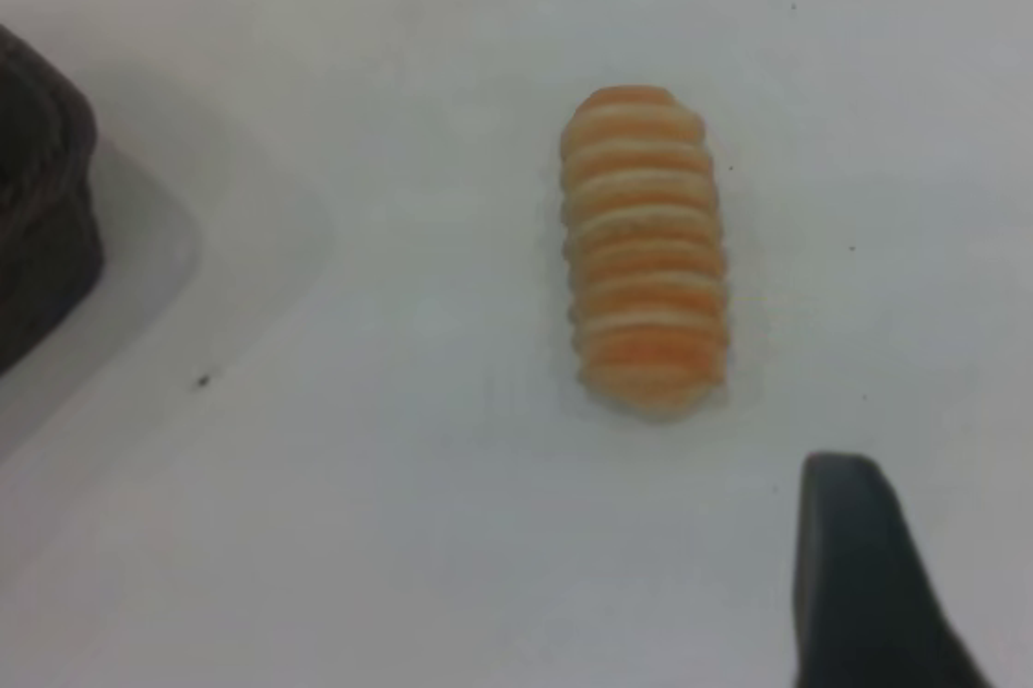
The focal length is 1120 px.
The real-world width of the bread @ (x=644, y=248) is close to 6.3 cm.
